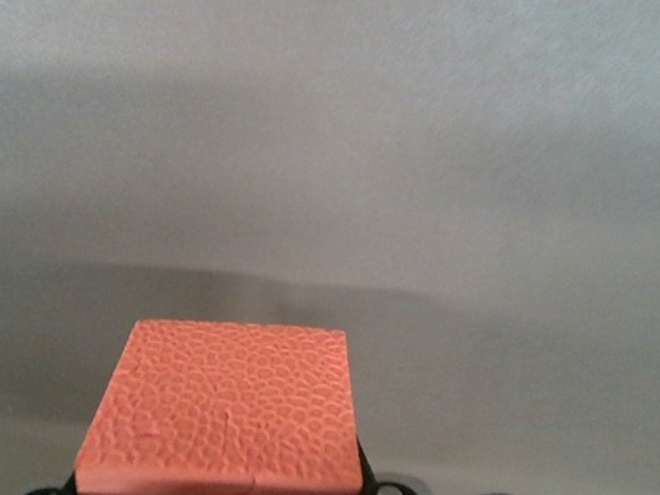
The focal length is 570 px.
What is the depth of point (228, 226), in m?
0.230
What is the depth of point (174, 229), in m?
0.232
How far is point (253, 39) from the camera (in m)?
0.210
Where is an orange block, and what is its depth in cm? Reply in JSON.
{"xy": [220, 475], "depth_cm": 11.5}
